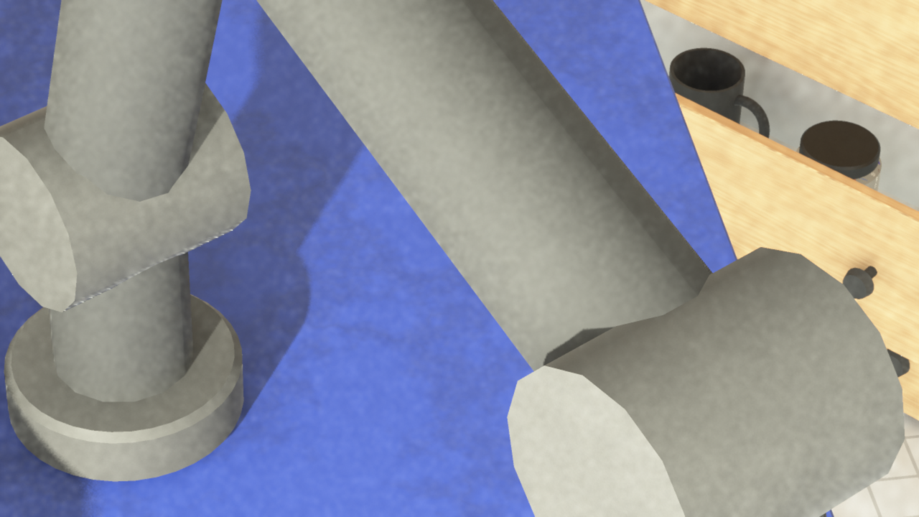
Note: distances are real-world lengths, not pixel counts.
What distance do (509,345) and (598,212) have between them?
536 millimetres

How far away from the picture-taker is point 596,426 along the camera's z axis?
36.59 inches

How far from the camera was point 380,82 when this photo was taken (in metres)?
1.024

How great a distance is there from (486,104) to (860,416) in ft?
0.580

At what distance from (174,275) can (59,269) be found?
0.072 meters

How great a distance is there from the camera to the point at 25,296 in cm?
153.2

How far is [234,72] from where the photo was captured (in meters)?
1.694

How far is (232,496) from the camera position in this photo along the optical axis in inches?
55.86

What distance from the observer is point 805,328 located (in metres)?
0.948

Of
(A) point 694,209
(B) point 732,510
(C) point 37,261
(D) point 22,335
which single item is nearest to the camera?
(B) point 732,510

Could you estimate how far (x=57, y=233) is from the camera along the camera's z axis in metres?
1.318

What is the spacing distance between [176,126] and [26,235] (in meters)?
0.108

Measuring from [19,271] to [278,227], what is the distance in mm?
238

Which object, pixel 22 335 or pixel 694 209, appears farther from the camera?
pixel 694 209

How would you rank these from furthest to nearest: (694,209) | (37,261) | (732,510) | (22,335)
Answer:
(694,209) → (22,335) → (37,261) → (732,510)

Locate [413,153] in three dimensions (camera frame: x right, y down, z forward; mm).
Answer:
(-17, -38, 1015)

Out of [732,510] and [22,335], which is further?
[22,335]

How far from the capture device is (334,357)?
4.924 feet

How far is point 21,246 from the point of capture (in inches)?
53.54

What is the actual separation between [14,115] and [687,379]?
81.7 cm

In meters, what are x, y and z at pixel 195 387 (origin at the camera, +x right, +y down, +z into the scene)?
(-0.136, 0.066, 1.429)

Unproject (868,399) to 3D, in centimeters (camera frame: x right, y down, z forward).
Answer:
(14.0, 4.8, 95.1)

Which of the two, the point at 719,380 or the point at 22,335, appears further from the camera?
the point at 22,335
